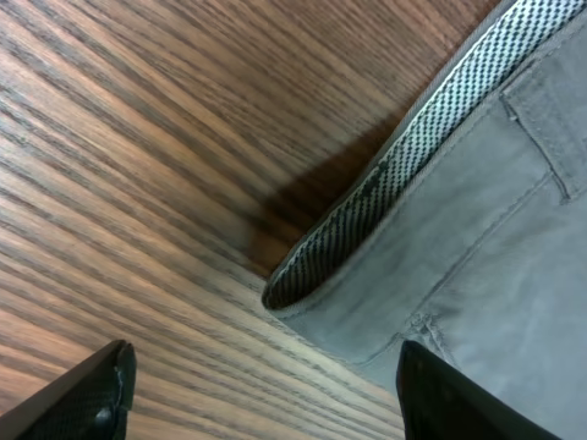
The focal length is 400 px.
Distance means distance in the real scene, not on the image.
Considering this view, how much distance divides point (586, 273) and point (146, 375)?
16.7 centimetres

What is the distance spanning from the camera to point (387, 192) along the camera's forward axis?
0.371ft

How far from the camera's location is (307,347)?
0.471ft

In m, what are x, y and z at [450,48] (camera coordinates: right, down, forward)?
(0.040, -0.044, 0.103)

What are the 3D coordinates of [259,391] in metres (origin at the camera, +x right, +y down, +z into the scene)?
(-0.013, 0.065, 0.149)

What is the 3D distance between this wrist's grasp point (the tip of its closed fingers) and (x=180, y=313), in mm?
38

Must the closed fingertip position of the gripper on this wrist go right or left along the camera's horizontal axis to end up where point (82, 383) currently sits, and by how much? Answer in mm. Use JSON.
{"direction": "left", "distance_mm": 31}

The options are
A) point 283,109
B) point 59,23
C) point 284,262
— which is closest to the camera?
point 59,23

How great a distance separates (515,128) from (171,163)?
0.311 feet

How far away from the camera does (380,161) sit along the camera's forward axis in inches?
4.37

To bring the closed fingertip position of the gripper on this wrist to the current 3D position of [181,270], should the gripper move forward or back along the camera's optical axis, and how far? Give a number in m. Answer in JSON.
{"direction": "forward", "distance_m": 0.018}

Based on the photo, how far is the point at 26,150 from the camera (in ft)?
0.28

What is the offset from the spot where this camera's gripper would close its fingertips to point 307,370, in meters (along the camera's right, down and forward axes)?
(0.012, 0.023, 0.055)

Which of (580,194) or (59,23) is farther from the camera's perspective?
(580,194)

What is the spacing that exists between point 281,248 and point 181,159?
0.04m

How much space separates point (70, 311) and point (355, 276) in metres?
0.08

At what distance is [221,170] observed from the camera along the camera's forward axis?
102 mm

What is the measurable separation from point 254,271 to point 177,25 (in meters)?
0.07

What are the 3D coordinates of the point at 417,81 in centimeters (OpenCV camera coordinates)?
(3.2, -3.6, 10.5)

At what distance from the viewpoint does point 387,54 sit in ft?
0.33

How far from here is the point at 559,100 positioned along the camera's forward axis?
0.374 feet

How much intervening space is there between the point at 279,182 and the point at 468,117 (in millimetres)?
54

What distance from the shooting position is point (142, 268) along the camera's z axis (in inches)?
4.30

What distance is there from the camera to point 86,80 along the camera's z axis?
8.3cm

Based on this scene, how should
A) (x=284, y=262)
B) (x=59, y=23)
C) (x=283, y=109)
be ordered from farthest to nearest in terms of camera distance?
(x=284, y=262)
(x=283, y=109)
(x=59, y=23)

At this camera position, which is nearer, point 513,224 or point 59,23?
point 59,23

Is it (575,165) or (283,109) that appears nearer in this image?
(283,109)
